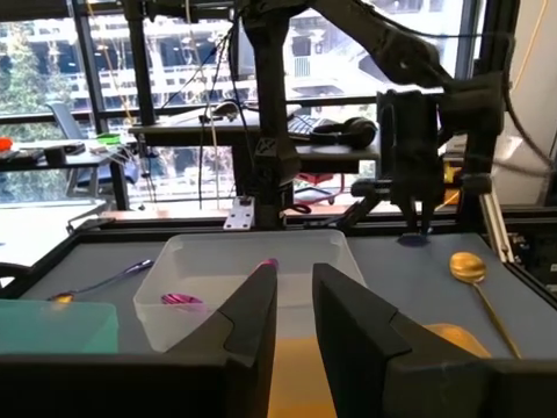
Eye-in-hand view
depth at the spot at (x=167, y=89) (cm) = 324
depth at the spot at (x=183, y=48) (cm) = 314
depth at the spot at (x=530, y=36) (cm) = 295
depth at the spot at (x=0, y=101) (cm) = 313
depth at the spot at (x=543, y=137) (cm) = 319
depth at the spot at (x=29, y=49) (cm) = 303
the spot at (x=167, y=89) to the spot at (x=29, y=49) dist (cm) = 118
